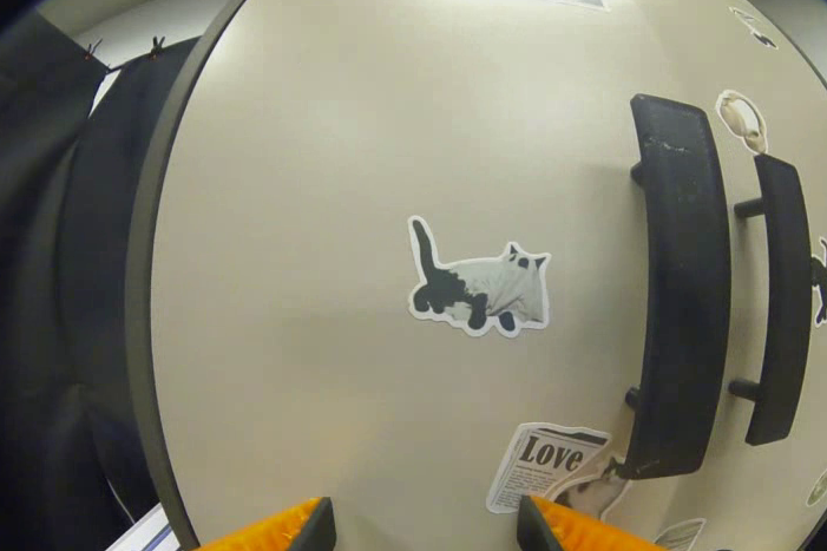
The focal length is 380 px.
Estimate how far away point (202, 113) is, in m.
0.135
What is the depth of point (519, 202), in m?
0.132
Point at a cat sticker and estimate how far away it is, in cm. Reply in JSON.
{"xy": [484, 288], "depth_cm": 13.5}
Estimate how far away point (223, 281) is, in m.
0.141
